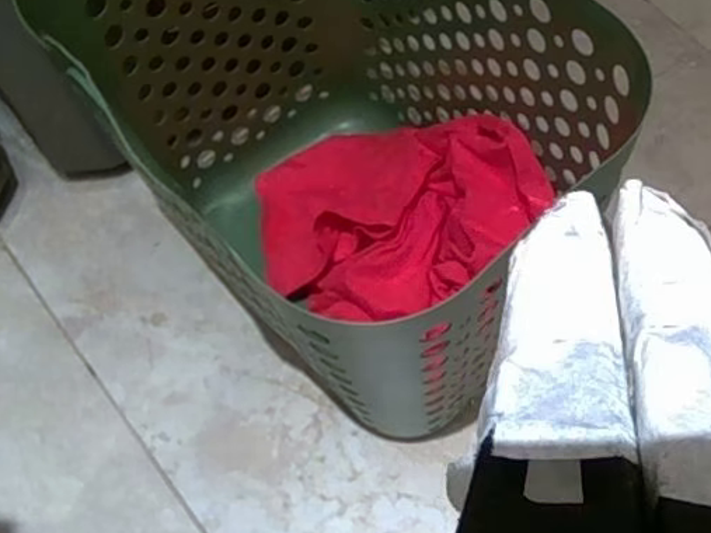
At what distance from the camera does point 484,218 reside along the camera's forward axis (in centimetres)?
69.8

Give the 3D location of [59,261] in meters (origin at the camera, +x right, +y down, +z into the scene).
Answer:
(-0.251, -0.005, 0.854)

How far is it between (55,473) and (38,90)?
30.3 cm

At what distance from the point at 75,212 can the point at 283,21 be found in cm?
26.3

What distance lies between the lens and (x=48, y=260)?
856mm

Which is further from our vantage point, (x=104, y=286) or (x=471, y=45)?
(x=104, y=286)

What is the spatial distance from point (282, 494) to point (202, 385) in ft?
0.386

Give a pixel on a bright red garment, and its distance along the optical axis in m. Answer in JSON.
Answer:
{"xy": [391, 215], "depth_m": 0.737}

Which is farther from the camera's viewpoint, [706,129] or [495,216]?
[706,129]

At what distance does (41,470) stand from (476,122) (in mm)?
436

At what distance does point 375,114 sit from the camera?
86.4 cm

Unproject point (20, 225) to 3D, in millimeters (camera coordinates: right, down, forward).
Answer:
(-290, -37, 876)

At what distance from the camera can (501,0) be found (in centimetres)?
61.5

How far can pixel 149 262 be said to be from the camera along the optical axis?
844 millimetres

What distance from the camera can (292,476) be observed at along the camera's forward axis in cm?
73.4

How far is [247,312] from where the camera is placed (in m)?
0.802

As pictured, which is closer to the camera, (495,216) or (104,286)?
(495,216)

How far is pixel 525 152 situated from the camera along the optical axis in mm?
691
